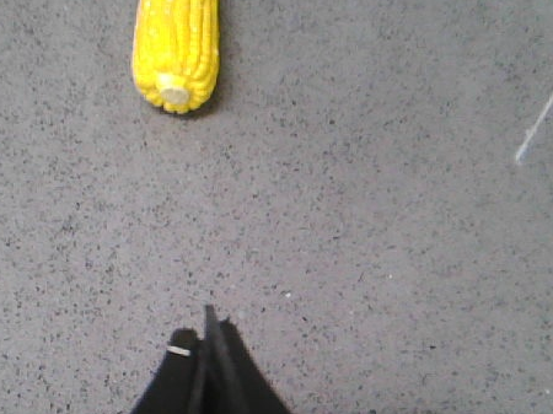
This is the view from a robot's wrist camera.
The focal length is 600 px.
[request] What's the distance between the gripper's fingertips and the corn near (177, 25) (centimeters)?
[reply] I'd put it at 27.2 centimeters.
